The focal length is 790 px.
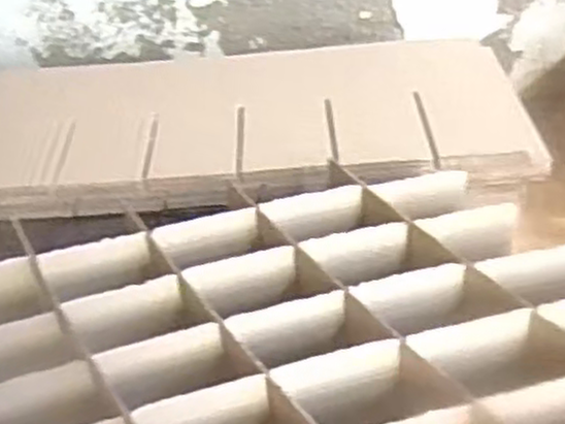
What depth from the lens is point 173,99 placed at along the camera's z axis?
719mm

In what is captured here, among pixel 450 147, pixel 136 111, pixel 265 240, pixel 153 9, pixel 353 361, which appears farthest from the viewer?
pixel 153 9

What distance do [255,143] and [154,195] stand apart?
0.316ft

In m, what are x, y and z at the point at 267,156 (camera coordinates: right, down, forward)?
(-0.013, -0.046, 0.650)

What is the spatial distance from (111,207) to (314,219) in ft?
0.649

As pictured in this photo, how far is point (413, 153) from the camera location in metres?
0.632

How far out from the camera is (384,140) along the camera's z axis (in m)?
0.647

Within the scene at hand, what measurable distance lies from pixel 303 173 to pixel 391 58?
0.187m

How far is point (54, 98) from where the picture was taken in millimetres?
735

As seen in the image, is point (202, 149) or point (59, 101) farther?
point (59, 101)

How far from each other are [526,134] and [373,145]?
0.393 ft

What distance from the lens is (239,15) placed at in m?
0.963

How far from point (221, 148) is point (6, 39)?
48.7 centimetres

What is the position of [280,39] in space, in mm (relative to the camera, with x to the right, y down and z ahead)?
(-3, -213, 980)

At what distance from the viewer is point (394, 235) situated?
0.522 m

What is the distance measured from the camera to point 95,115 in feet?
2.346

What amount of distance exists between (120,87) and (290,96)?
0.163m

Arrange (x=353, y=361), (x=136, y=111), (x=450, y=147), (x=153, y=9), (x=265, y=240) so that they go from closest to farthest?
(x=353, y=361) < (x=265, y=240) < (x=450, y=147) < (x=136, y=111) < (x=153, y=9)

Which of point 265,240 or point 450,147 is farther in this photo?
point 450,147

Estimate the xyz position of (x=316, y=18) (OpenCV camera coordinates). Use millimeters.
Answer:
(39, -232, 950)

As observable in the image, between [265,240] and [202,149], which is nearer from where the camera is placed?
[265,240]

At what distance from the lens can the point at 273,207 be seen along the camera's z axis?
1.781ft

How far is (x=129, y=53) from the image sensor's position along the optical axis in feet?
3.319
